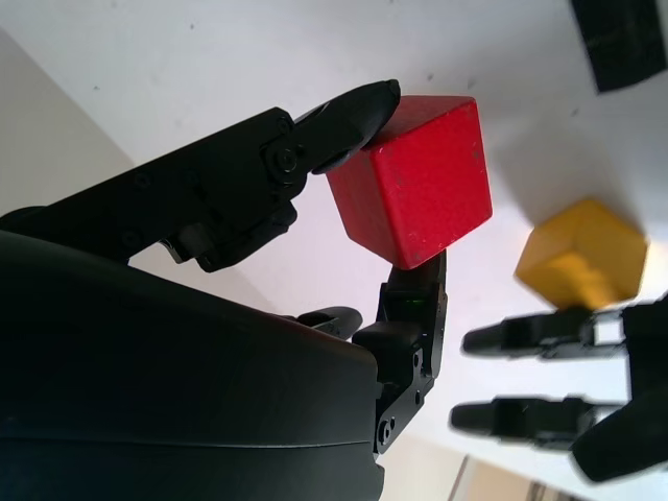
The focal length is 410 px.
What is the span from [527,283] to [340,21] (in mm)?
200

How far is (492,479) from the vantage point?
4.376 ft

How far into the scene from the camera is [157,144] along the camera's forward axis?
50.1 cm

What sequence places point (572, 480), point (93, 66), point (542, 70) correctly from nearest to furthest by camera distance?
point (542, 70), point (93, 66), point (572, 480)

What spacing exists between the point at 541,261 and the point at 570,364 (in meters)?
0.19

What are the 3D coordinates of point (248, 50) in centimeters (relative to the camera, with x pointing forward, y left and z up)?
(30.7, 7.1, 15.1)

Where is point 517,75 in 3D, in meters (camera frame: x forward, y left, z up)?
(0.217, -0.093, 0.094)

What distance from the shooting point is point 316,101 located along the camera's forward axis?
0.31 metres

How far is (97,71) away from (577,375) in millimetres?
589

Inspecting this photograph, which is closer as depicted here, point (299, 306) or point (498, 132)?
point (498, 132)

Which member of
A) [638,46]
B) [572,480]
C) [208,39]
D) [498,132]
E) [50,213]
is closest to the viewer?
[50,213]

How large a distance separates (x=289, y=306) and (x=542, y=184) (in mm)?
478

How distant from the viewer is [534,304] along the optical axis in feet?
1.12

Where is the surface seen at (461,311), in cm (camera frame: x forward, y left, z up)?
(40.7, -11.8, -6.0)

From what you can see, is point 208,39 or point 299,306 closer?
point 208,39

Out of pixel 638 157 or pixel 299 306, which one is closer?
pixel 638 157

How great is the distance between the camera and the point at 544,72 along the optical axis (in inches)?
8.20

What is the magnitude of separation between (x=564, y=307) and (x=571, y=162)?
0.09 m

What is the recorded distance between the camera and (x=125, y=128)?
0.52 metres

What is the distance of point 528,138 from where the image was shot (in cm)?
23.9

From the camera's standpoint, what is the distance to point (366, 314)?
0.53 meters

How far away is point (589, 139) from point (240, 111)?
27.5 cm

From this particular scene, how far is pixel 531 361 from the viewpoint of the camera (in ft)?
1.33
